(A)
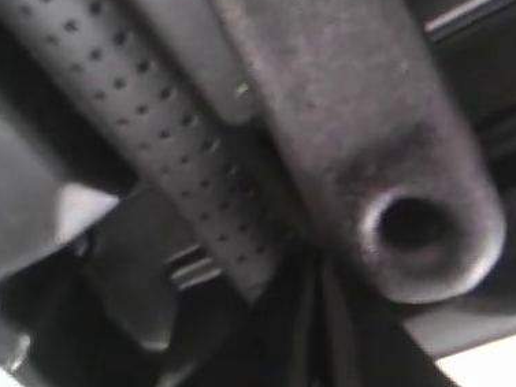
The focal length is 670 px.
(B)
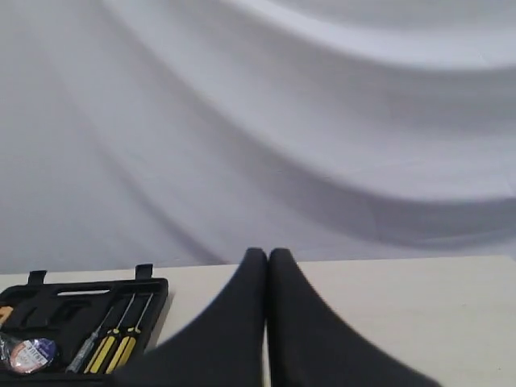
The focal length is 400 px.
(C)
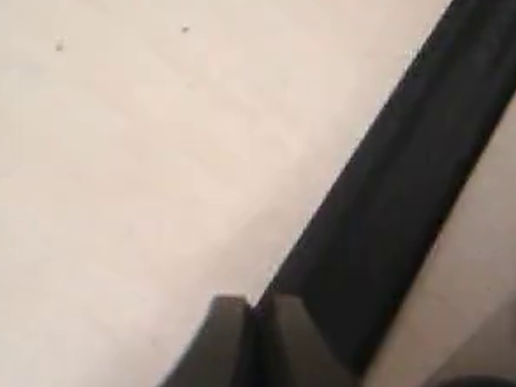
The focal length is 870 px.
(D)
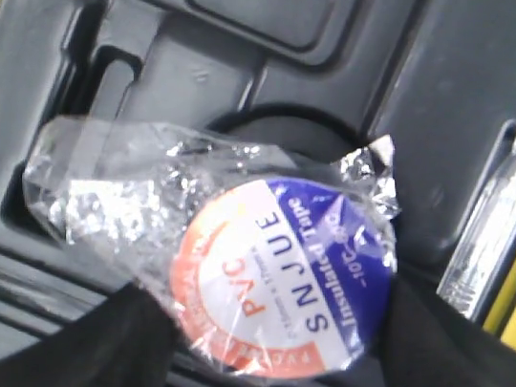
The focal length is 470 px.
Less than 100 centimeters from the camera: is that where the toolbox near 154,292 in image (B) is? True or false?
True
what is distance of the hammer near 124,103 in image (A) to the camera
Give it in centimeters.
Approx. 11.3 centimeters
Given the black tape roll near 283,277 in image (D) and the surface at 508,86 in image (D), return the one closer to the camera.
The black tape roll near 283,277 in image (D)
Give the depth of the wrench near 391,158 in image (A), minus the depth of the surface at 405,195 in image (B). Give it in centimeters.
-75.1 centimeters
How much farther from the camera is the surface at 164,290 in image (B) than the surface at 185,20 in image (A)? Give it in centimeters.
50.0 centimeters
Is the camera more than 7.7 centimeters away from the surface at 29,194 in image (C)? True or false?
True
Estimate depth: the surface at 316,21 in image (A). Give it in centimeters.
Approx. 8.3 centimeters
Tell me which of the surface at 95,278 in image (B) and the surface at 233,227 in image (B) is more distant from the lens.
The surface at 233,227 in image (B)
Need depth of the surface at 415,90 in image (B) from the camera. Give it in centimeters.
Approx. 75.8 centimeters
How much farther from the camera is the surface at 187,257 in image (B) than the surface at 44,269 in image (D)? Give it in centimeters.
75.3 centimeters
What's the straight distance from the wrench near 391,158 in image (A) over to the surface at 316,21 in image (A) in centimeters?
Approx. 2.2 centimeters
